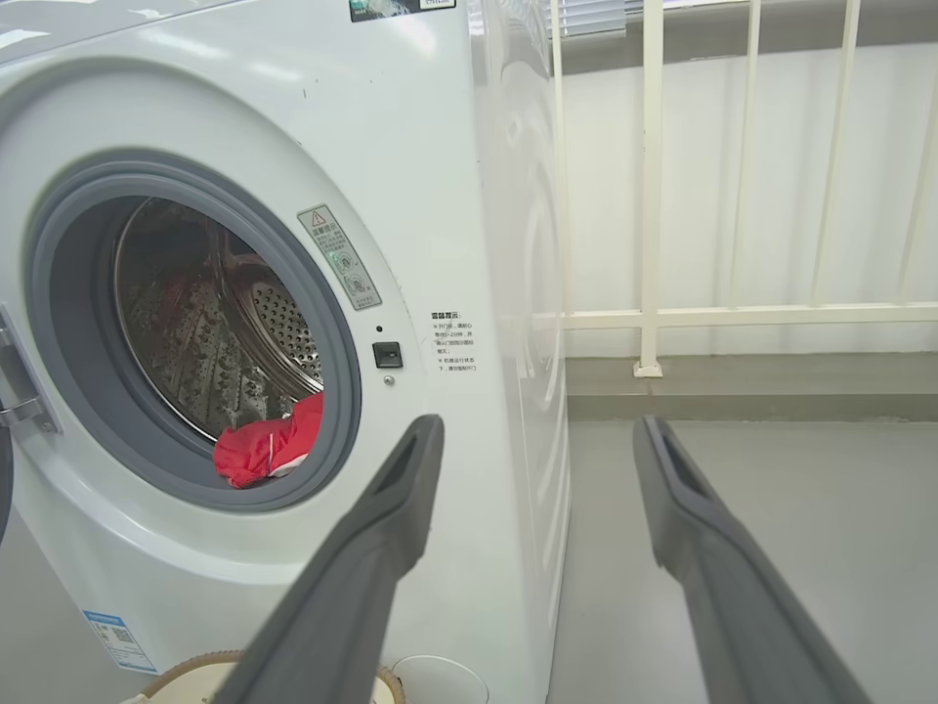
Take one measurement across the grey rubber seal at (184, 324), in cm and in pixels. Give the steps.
Physical span: about 33.6 cm
Edges: (71, 169), (309, 495)
Apparent span = sqrt((309 - 71)^2 + (495 - 169)^2) = 404 px
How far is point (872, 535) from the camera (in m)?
0.799
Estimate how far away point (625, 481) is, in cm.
100.2
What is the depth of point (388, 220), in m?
0.329
